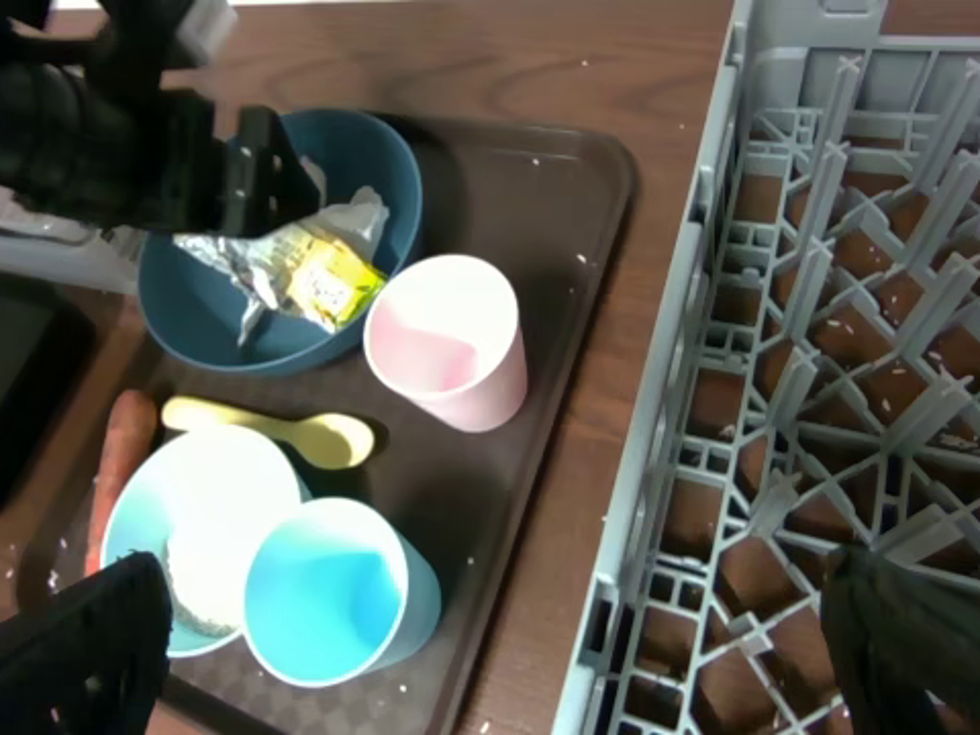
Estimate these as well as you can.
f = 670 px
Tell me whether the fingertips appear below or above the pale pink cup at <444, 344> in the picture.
below
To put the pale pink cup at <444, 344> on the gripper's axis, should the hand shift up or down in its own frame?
down
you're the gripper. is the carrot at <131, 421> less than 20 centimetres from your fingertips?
no
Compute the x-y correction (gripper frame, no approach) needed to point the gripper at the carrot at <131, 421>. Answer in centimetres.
left 22.4 centimetres and down 13.5 centimetres
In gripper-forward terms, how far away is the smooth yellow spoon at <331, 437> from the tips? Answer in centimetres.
around 26.7 centimetres
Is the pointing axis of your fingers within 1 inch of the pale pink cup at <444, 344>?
no
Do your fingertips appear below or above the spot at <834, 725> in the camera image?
above
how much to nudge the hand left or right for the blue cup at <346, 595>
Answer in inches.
left 2.9 inches
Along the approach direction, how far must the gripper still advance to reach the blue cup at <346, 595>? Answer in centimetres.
around 19.4 centimetres
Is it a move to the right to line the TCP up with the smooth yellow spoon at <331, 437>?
no
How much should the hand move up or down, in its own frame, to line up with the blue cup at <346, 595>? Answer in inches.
down 7.3 inches
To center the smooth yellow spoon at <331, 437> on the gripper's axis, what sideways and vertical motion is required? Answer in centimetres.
left 9.1 centimetres and down 13.2 centimetres
